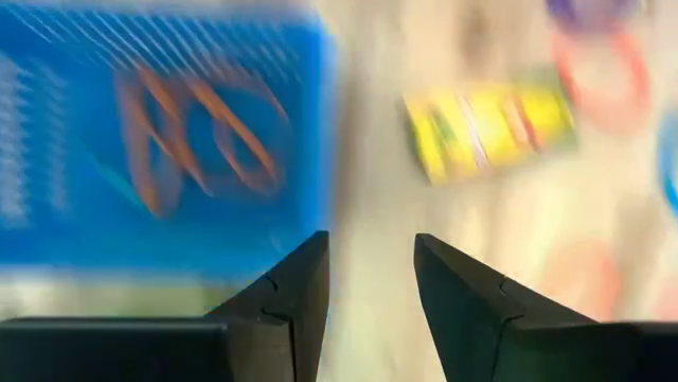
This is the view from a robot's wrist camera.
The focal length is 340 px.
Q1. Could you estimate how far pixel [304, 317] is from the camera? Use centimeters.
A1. Around 6.9 centimeters.

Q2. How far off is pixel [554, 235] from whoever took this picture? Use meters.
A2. Around 0.226 meters.

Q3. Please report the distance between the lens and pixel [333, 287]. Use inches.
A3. Around 8.5 inches.

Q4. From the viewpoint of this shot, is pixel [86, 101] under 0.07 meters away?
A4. Nope.

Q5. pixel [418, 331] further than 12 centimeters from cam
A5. Yep.

